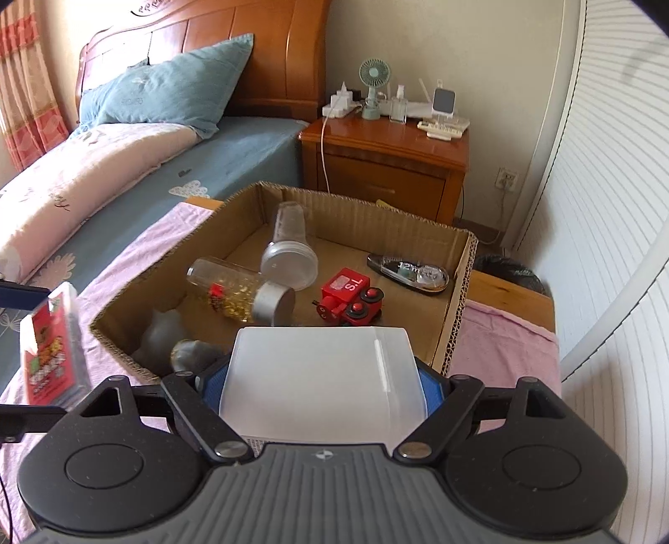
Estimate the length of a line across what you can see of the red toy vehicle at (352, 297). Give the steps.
True size ≈ 5.2 cm
Edge pixels: (328, 322), (370, 280)
Size in pixels = √((370 − 328)² + (322 − 280)²) = 59 px
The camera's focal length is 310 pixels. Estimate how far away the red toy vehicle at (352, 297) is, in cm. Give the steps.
Depth = focal length × true size ÷ size in pixels = 310 × 5.2 ÷ 59 = 27.3 cm
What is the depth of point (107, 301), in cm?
31.6
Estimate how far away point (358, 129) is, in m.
0.816
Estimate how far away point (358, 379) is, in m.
0.108
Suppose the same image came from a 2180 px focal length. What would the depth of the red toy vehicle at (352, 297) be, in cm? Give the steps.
Depth = focal length × true size ÷ size in pixels = 2180 × 5.2 ÷ 59 = 192.1 cm
